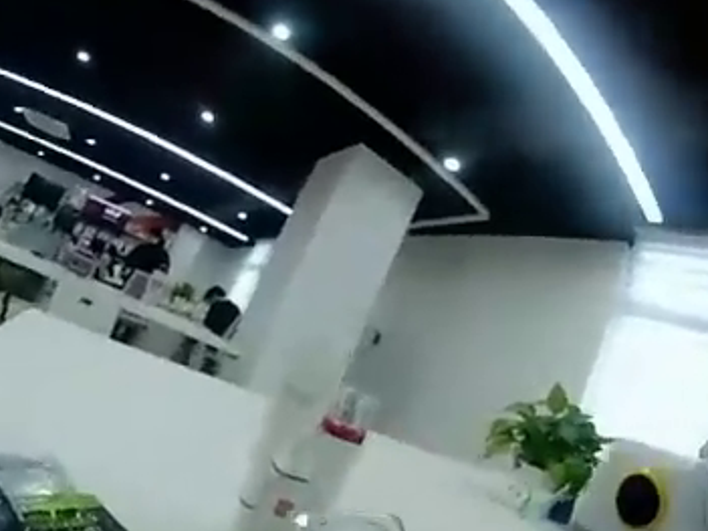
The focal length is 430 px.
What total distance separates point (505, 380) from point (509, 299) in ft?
2.142

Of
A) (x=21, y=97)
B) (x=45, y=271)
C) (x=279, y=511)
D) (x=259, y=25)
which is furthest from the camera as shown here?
(x=21, y=97)

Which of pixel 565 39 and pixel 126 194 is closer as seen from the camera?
pixel 565 39

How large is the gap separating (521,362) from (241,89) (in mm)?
2988

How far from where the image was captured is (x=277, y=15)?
7.704 feet

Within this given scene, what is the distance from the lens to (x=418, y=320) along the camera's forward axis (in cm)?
364.3

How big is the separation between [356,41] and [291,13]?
1.429 feet

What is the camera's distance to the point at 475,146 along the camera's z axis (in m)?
2.840

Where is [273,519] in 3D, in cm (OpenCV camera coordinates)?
(-6.5, 20.0, 29.2)

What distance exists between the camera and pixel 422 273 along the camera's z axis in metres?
3.919

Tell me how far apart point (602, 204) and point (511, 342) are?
1.212 metres

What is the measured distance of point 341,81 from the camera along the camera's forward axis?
108.00 inches

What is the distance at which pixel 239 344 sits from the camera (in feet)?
10.082

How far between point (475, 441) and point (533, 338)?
0.826 meters

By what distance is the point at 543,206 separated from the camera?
3.024m

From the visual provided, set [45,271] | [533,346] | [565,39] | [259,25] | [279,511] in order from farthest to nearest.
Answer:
[533,346], [259,25], [45,271], [565,39], [279,511]

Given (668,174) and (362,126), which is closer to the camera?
(668,174)

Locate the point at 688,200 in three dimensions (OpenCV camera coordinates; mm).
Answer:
(2132, -559, 2118)

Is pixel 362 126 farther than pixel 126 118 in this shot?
No

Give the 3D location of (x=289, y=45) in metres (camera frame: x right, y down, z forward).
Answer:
(-0.389, -1.450, 2.491)

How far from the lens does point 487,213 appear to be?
3438 mm

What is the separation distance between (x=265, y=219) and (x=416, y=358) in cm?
281.5

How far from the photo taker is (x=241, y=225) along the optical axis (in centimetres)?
533.7
